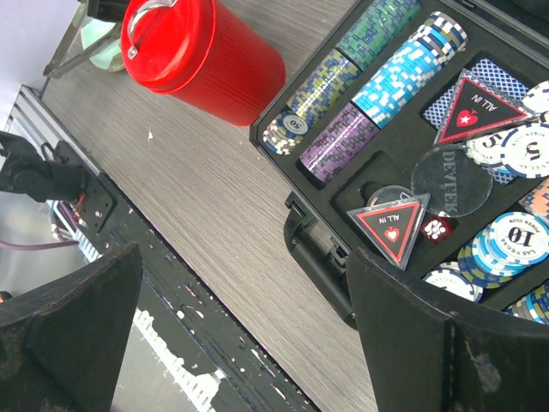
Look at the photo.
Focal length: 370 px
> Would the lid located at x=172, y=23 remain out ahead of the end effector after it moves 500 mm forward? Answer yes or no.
no
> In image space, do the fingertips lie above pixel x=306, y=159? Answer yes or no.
no
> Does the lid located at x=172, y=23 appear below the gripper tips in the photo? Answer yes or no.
no
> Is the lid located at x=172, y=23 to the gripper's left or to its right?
left
